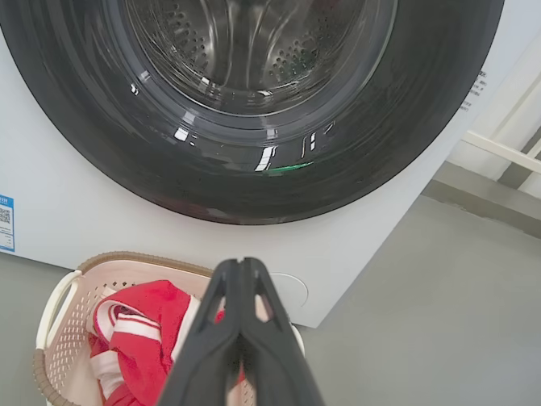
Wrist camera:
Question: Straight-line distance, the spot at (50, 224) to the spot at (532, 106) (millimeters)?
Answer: 1506

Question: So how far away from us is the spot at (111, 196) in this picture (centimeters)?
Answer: 52.2

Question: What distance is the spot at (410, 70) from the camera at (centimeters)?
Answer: 43.2

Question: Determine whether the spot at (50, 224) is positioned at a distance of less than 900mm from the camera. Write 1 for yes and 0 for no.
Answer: 1

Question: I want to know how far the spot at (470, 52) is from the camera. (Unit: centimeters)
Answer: 40.3

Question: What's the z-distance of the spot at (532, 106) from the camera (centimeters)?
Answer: 136.7

